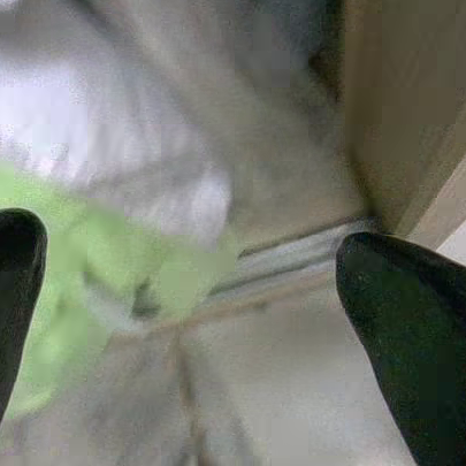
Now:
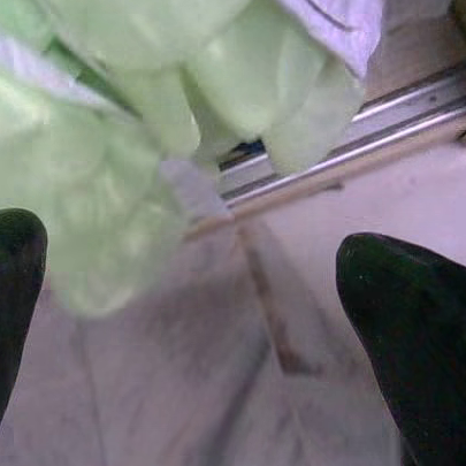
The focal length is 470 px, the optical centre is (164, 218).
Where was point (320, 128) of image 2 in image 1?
[186, 279]
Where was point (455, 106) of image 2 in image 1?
hidden
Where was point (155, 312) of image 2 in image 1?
[94, 408]
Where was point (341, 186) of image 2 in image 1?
[264, 310]
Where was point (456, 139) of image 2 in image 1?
hidden
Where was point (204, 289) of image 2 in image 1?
[139, 391]
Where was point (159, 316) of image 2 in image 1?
[97, 413]
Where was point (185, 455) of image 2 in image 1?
out of view
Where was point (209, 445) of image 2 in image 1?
out of view
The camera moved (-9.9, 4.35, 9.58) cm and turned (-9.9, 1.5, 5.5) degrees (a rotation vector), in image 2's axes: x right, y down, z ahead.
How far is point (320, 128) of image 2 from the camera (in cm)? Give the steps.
Match in image 1: (186, 279)
Lens distortion: small
Corrected for the turn = (186, 279) rotated by (9.9, -1.5, -5.5) degrees = (175, 196)
Shift in x = 175 - 320 = -145 px
Pixels from centre = 175 - 164 = 11 px
Depth = (focal length * move right - pixels from centre * move ahead) / shift = (470 * (-9.9) - 11 * 9.58) / (-145) = (-4653 - 105.38) / (-145) = -4758.38 / (-145) = 32.8 cm
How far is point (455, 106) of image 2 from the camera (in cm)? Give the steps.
Match in image 1: hidden, so can't triangulate
Estimated depth ≈ 51.8 cm
